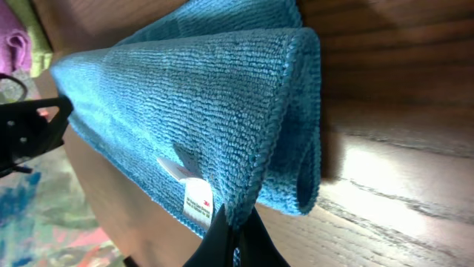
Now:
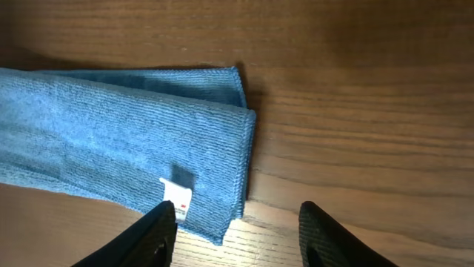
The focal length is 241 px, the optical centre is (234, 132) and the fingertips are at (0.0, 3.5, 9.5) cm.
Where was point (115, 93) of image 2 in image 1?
[144, 49]
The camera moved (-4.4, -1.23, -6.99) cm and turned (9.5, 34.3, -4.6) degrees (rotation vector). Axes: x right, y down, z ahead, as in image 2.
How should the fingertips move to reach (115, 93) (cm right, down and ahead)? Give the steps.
Same point in image 1: (144, 49)
Lens distortion: small
Corrected for the turn = (144, 49) rotated by (-9.5, -34.3, 4.6) degrees = (-78, 41)
Disparity in x = -78 - 115 = -193 px
Pixels from centre = -78 - 234 = -312 px
Depth = (focal length · move right - pixels from centre · move ahead) / disparity = (241 · (-4.4) - (-312) · (-6.99)) / (-193) = (-1060.4 - 2180.88) / (-193) = -3241.28 / (-193) = 16.8 cm
Right of the camera = (x - centre x) · depth / focal length = (115 - 234) · 16.8 / 241 = -8.3 cm
Down from the camera = (y - centre y) · depth / focal length = (93 - 132) · 16.8 / 241 = -2.7 cm
From the fingertips = (right, down, depth) - fingertips = (-8.3, -2.7, 16.8) - (0.0, 3.5, 9.5) = (-8.3, -6.2, 7.3) cm
If I closed now, would that point be between the fingertips? no
